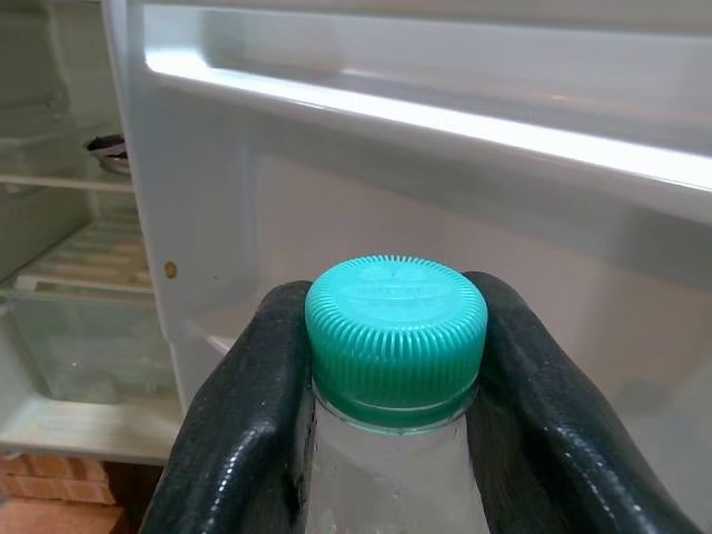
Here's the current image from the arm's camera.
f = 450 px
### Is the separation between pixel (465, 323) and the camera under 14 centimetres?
Yep.

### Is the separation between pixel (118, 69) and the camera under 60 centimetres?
Yep.

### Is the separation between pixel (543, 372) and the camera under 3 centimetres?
Nope.

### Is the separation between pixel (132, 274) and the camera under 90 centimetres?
Yep.

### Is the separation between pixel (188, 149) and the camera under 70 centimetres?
Yep.

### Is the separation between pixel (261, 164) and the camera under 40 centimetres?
Yep.

